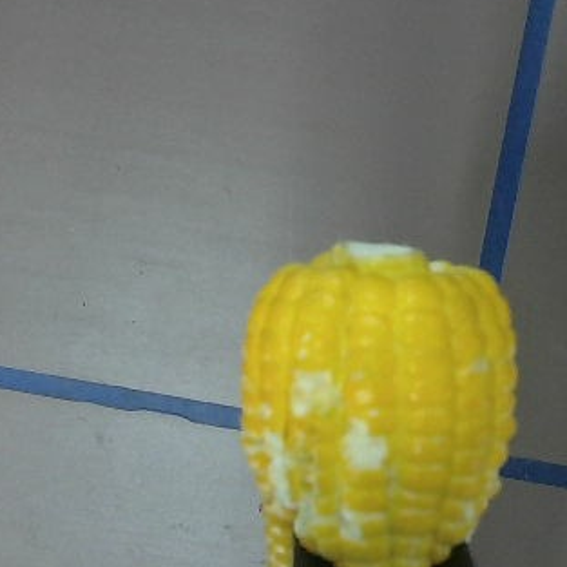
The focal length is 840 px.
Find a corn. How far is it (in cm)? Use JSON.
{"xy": [381, 348], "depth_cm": 13.8}
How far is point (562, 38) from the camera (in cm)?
33.9
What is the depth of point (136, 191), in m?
0.36
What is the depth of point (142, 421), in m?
0.37
